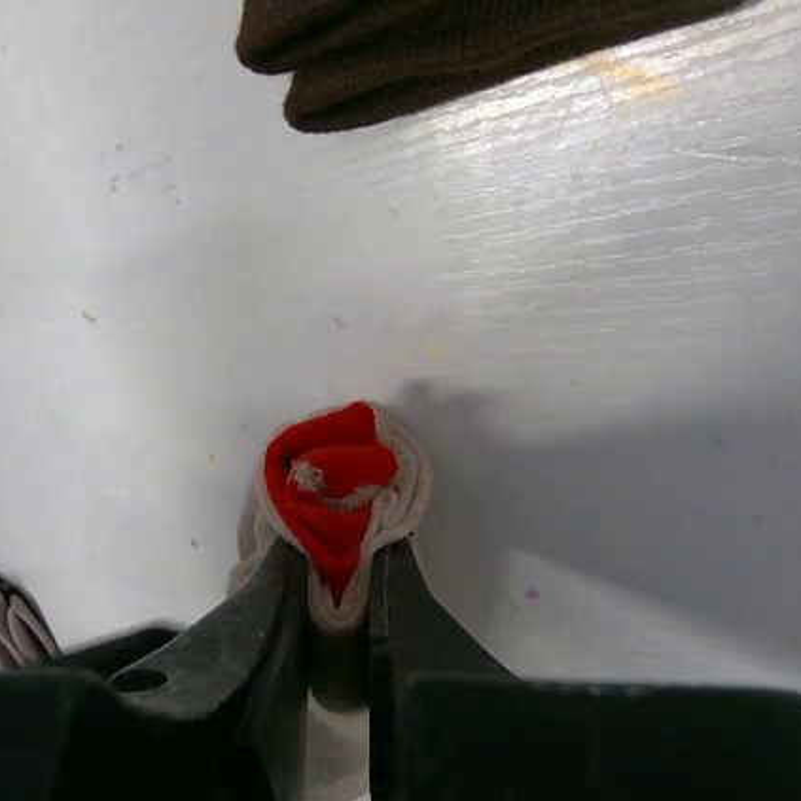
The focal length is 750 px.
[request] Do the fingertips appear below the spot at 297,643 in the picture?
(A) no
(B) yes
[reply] (A) no
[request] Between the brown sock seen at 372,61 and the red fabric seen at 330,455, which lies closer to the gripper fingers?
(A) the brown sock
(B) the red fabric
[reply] (B) the red fabric
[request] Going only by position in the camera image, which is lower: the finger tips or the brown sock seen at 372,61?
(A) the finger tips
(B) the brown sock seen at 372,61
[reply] (A) the finger tips
